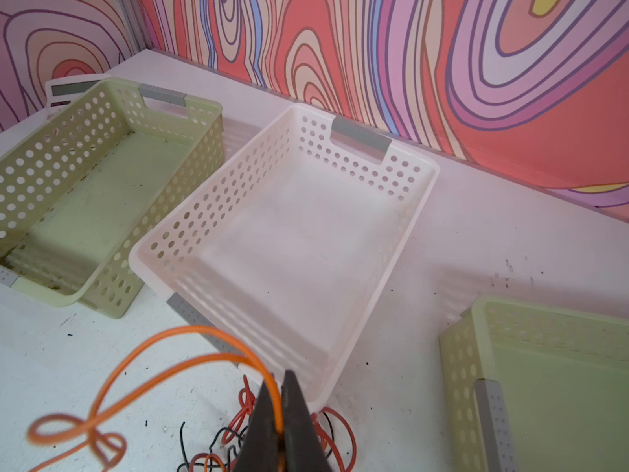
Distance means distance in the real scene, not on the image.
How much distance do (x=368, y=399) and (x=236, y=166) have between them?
27.5 cm

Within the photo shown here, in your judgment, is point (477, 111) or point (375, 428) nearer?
point (375, 428)

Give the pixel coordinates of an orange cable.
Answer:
(175, 339)

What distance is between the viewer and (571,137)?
17.00 inches

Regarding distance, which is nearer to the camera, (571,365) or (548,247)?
(571,365)

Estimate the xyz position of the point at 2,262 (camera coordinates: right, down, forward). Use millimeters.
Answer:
(-393, 31, 278)

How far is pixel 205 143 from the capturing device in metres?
0.33

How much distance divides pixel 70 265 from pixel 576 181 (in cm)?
72.8

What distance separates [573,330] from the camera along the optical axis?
27.2cm

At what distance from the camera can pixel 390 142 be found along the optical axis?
34.6cm

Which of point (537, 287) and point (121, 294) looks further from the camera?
point (537, 287)

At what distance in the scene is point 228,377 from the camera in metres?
0.26

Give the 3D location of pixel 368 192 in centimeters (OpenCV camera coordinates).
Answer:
(7.5, -5.9, 39.8)

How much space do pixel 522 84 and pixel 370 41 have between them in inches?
8.68

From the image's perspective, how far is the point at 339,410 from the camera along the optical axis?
0.26 metres

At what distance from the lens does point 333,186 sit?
401 millimetres

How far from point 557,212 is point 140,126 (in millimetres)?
657

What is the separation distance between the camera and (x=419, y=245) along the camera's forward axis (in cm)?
37.6
